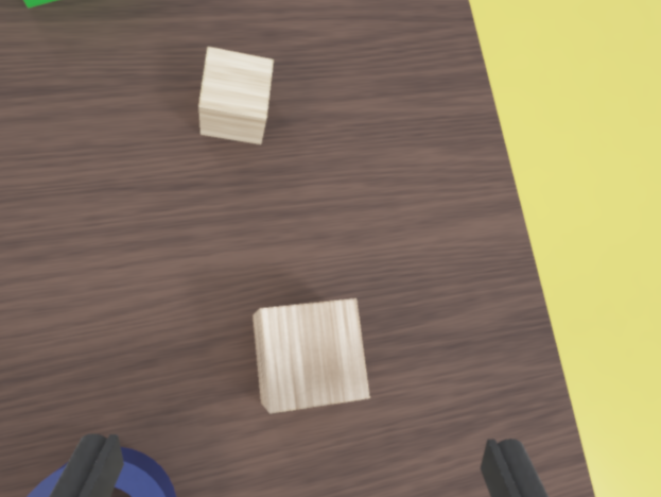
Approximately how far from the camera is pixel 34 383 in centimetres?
16.5

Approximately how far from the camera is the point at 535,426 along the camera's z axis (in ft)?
0.67

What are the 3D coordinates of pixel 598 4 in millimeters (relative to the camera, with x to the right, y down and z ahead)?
(143, -129, 261)

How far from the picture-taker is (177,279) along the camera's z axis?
7.20 inches

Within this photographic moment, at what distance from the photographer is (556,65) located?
246 mm

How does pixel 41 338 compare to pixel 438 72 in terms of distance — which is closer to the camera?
pixel 41 338

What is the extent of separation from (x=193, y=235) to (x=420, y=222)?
0.315ft

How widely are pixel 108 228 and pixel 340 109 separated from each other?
0.11 meters

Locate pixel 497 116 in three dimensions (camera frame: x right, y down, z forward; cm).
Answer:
(7.9, -6.3, 23.2)

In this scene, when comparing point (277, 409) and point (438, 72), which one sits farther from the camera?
point (438, 72)

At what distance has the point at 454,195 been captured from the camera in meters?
0.22

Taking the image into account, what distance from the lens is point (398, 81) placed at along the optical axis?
0.22 m

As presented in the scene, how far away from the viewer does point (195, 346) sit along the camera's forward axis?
0.18m

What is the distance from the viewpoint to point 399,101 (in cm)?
22.1

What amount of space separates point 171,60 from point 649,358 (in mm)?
250

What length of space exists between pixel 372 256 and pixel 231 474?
10.0 cm
